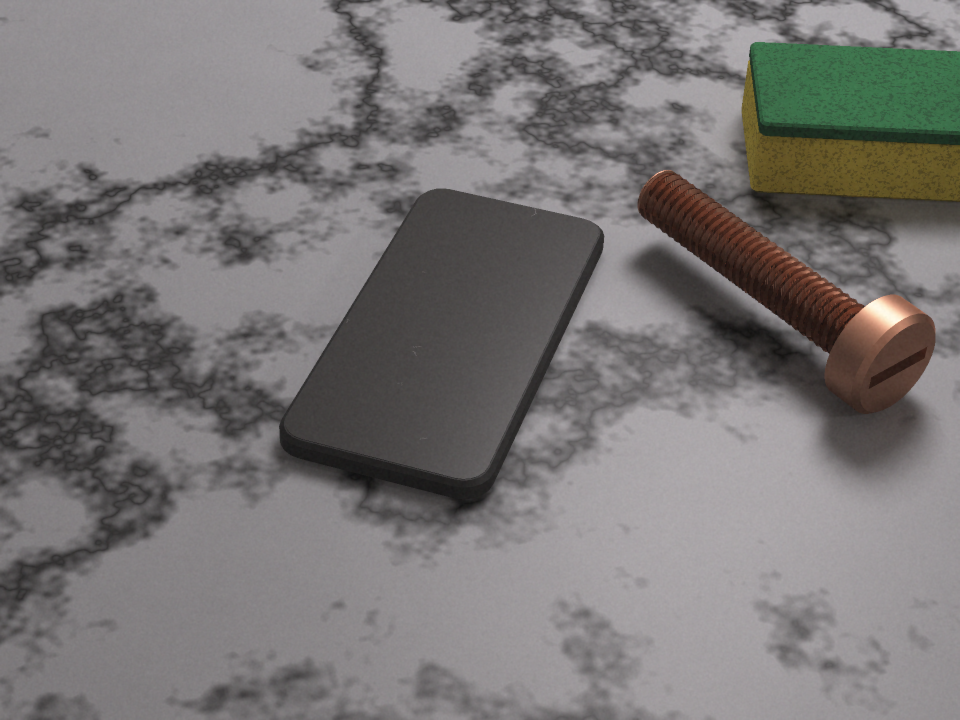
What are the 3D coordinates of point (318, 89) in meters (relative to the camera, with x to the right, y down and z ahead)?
(-0.064, -0.107, 0.763)

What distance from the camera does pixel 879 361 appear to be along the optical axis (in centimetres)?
60.5

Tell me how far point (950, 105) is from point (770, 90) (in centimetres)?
6.6

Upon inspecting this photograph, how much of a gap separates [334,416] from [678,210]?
0.147m

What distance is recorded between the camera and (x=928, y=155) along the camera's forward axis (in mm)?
703

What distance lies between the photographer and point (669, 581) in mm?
567

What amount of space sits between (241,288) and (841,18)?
0.305 m

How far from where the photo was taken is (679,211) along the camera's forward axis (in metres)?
0.666

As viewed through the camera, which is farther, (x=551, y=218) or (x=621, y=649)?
(x=551, y=218)

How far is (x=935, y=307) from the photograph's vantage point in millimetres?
670

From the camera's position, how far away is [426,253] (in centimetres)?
67.1

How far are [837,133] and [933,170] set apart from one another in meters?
0.040

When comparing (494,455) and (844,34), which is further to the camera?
(844,34)

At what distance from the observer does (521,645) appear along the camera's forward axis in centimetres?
54.7

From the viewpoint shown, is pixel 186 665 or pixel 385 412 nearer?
pixel 186 665

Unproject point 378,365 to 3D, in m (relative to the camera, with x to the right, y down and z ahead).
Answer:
(-0.033, 0.002, 0.625)

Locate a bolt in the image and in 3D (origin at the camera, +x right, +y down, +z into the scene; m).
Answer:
(834, 321), at (0.114, -0.012, 0.622)

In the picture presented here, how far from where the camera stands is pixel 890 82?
2.364 feet
